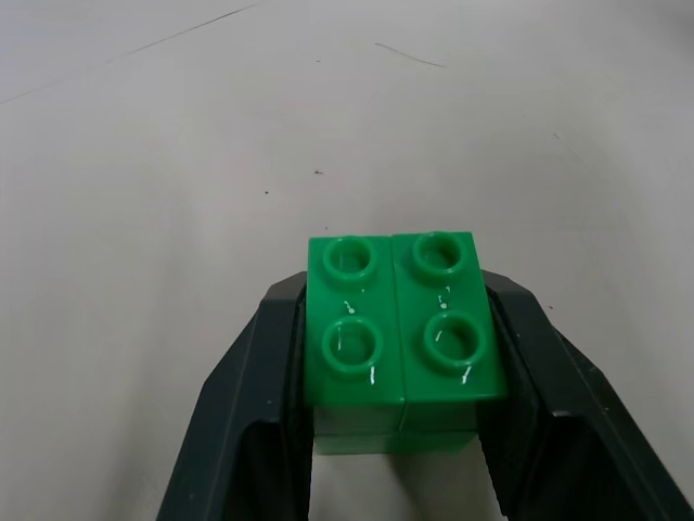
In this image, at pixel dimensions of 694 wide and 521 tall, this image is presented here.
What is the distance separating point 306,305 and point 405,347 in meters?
0.019

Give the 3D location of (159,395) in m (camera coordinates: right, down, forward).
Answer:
(-0.047, 0.033, 0.105)

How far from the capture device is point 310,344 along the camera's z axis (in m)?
0.071

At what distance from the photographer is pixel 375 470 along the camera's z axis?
0.285ft

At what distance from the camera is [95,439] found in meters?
0.100

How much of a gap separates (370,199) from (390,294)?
6.9 centimetres

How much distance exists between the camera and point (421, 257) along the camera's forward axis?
0.257ft

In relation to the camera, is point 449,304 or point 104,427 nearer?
point 449,304

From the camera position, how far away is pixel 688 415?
92 millimetres

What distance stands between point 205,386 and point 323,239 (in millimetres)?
34

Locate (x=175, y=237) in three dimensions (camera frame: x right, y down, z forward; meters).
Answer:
(-0.054, -0.008, 0.134)

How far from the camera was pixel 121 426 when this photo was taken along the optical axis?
0.332ft

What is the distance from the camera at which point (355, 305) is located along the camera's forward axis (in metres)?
0.074

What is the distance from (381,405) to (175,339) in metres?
0.070

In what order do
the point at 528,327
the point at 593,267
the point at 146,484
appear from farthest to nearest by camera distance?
1. the point at 593,267
2. the point at 146,484
3. the point at 528,327

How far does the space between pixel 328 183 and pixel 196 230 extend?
45mm

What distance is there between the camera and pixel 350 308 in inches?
2.92

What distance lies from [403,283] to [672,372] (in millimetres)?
74

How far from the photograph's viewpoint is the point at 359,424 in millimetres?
74

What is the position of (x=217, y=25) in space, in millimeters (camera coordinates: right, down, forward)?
(-67, -121, 216)

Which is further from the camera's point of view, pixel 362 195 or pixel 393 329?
pixel 362 195

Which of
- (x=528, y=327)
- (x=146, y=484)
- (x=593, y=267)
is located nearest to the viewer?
(x=528, y=327)
